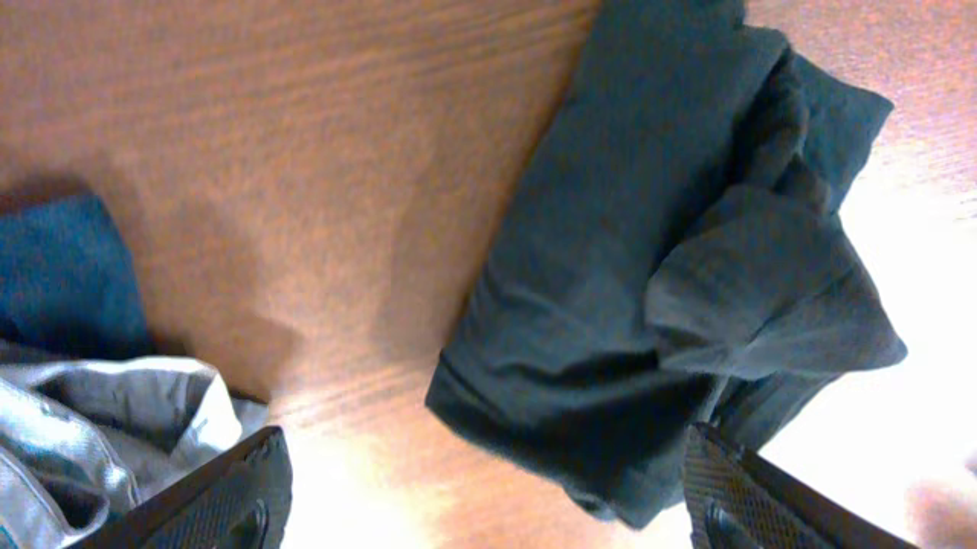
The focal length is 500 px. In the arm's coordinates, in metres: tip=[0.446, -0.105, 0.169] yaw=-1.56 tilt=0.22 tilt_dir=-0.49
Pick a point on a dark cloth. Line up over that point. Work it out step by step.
Dark cloth: at (673, 310)
Spot straight below the gripper: (453, 251)
Offset right in the image ≈ 0.077 m
Offset up in the image ≈ -0.002 m
Image right, in the arm's axes = (cos(yaw), sin(yaw)) = (cos(-1.56), sin(-1.56)) = (0.011, -1.000)
Image up, in the arm's axes = (-sin(yaw), cos(yaw)) = (1.000, 0.011)
Move = offset right * image right + offset up * image up = 0.077 * (0.011, -1.000) + (-0.002) * (1.000, 0.011) = (-0.001, -0.077) m
Target = tip + move = (0.446, -0.105) + (-0.001, -0.077) = (0.445, -0.182) m
Distance to move = sqrt((-0.001)^2 + (-0.077)^2) = 0.077 m
Already lined up (within 0.02 m)? 0.077 >= 0.02, so no
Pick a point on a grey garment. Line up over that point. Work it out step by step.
Grey garment: at (154, 429)
Spot straight below the gripper: (453, 251)
Offset right in the image ≈ -0.150 m
Offset up in the image ≈ -0.081 m
Image right, in the arm's axes = (cos(yaw), sin(yaw)) = (cos(-1.56), sin(-1.56)) = (0.011, -1.000)
Image up, in the arm's axes = (-sin(yaw), cos(yaw)) = (1.000, 0.011)
Move = offset right * image right + offset up * image up = -0.150 * (0.011, -1.000) + (-0.081) * (1.000, 0.011) = (-0.083, 0.149) m
Target = tip + move = (0.446, -0.105) + (-0.083, 0.149) = (0.363, 0.044) m
Distance to move = sqrt((-0.083)^2 + 0.149^2) = 0.171 m
Already lined up (within 0.02 m)? 0.171 >= 0.02, so no
